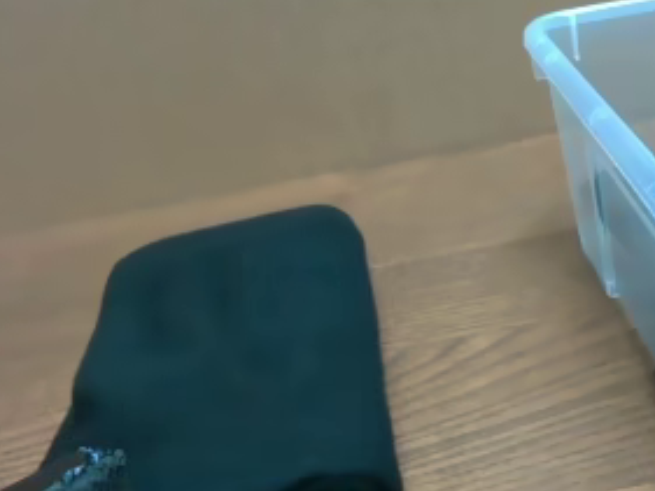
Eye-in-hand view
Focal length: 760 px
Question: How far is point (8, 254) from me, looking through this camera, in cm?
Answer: about 62.9 cm

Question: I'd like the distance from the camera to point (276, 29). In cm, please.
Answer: about 57.3 cm

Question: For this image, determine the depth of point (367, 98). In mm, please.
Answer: about 597 mm

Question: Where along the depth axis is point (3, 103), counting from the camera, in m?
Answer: about 0.612 m

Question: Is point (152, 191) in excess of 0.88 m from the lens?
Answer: no

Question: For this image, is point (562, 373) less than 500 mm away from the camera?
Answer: yes

